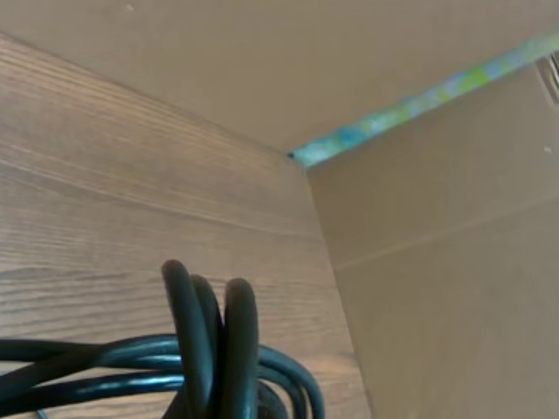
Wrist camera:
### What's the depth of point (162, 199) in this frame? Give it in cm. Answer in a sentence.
Measured from the camera, point (162, 199) is 60.2 centimeters away.

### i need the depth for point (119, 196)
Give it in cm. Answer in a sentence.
From where the picture was taken, point (119, 196) is about 54.2 centimeters away.

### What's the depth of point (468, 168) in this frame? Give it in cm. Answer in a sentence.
The camera is separated from point (468, 168) by 83.1 centimeters.

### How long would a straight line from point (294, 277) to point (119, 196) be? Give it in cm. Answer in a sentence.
The Euclidean distance from point (294, 277) to point (119, 196) measures 35.7 centimeters.

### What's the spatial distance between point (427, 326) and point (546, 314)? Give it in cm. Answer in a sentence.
Point (427, 326) and point (546, 314) are 17.1 centimeters apart.

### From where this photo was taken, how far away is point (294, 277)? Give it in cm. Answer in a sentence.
Point (294, 277) sits 80.5 centimeters from the camera.

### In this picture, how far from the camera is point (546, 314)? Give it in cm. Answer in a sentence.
Point (546, 314) is at a depth of 73.9 centimeters.

